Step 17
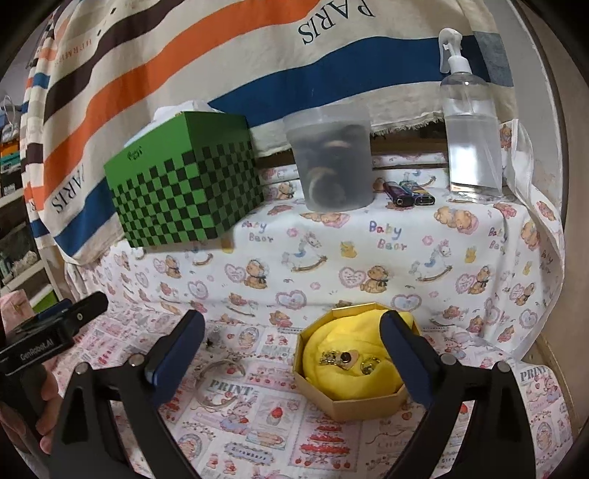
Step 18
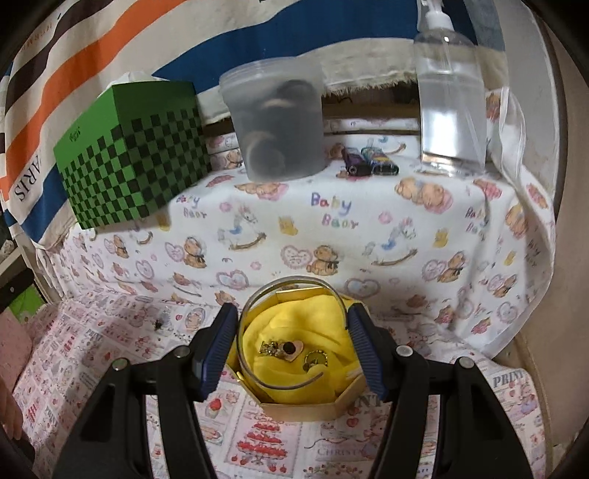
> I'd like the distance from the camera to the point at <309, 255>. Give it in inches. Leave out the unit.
7.9
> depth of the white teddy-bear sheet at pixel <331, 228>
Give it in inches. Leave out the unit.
6.8
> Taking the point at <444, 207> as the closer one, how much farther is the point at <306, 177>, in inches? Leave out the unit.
1.5
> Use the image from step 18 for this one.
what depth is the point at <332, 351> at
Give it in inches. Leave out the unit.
6.9
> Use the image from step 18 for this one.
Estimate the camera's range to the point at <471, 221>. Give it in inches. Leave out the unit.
5.8
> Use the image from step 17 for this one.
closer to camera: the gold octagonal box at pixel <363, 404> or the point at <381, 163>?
gold octagonal box at pixel <363, 404>
